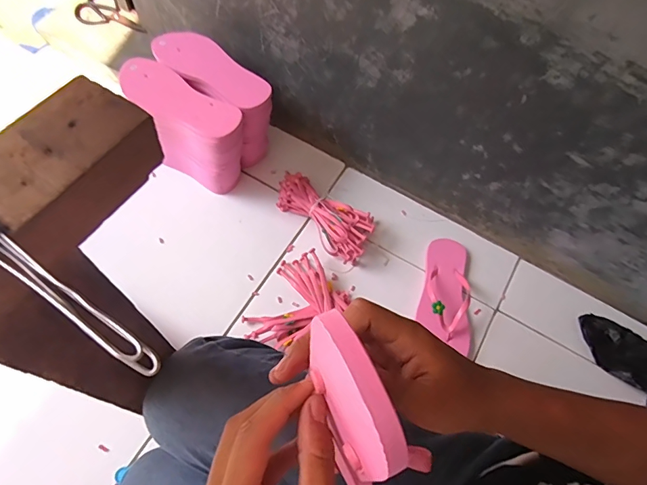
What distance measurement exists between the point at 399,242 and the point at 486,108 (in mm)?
302

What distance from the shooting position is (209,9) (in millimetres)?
778

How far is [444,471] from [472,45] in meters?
0.514

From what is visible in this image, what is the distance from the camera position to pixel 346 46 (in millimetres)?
680

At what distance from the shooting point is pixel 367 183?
89.1 cm

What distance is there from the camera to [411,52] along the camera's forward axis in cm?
62.6

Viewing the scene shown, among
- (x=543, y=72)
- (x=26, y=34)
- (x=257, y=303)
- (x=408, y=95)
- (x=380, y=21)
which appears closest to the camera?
(x=543, y=72)

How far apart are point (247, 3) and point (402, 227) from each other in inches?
19.40

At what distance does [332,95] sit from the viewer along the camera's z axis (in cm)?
78.1

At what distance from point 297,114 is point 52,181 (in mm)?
710

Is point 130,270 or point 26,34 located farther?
point 26,34

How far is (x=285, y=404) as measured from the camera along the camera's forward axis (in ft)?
0.749

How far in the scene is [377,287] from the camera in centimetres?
79.6

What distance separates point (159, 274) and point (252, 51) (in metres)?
0.456

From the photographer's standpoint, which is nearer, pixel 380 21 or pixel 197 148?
pixel 380 21

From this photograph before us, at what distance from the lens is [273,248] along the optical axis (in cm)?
81.7

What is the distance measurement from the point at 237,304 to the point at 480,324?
0.440m

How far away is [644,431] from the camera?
12.43 inches

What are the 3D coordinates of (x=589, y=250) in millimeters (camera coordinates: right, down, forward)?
(451, 13, 717)

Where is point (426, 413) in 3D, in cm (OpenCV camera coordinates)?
(6.4, 10.6, 26.2)

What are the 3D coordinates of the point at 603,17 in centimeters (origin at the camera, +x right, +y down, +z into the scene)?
(30.4, -24.4, 45.9)

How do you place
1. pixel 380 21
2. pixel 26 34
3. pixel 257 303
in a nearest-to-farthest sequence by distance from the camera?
pixel 380 21 → pixel 257 303 → pixel 26 34

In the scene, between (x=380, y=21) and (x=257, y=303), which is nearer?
(x=380, y=21)
